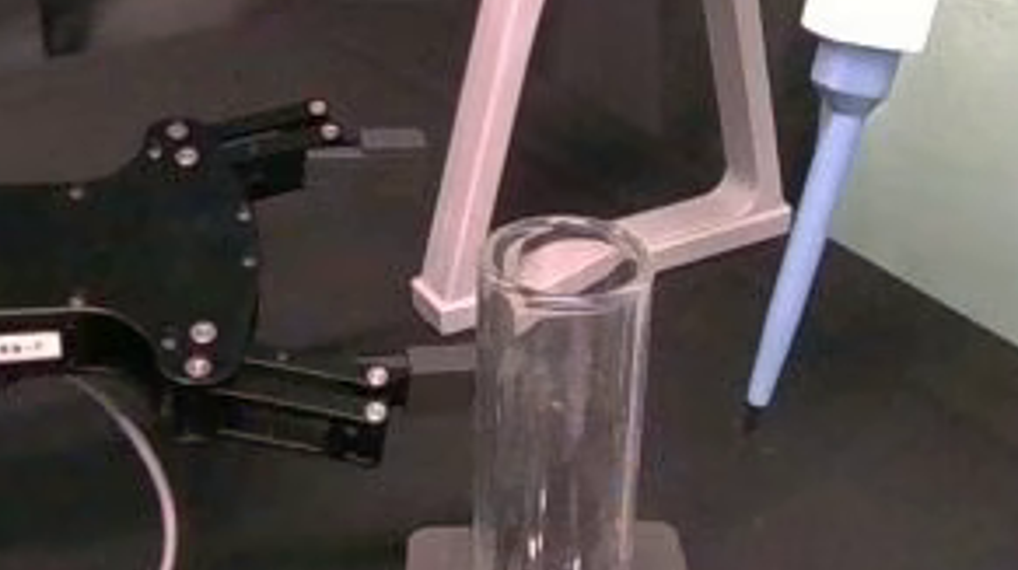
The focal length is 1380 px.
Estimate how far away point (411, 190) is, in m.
0.612
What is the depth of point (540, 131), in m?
0.673
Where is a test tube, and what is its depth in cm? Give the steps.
Position in the image: (554, 257)
Edge pixels: (473, 532), (630, 534)
Apparent span = √((630 − 473)² + (534 − 532)²) = 157 px
Real span ≈ 1.6 cm
Distance = focal length × real span ÷ apparent span = 1380 × 1.6 ÷ 157 = 14.1 cm
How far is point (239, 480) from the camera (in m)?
0.439
